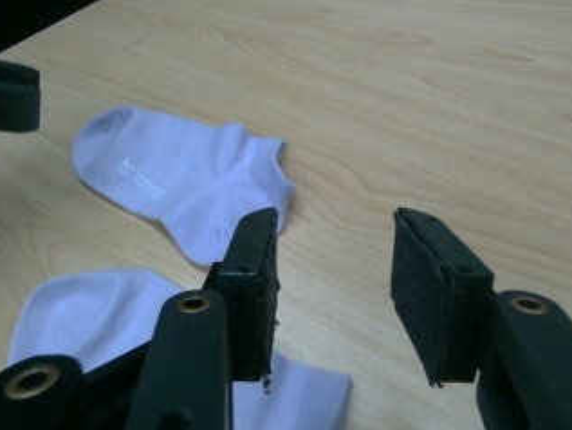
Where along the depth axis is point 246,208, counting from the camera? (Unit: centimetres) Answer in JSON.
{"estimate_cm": 21.6}

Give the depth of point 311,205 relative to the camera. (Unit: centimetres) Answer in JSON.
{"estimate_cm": 21.7}

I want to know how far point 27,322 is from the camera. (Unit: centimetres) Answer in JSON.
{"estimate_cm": 19.5}

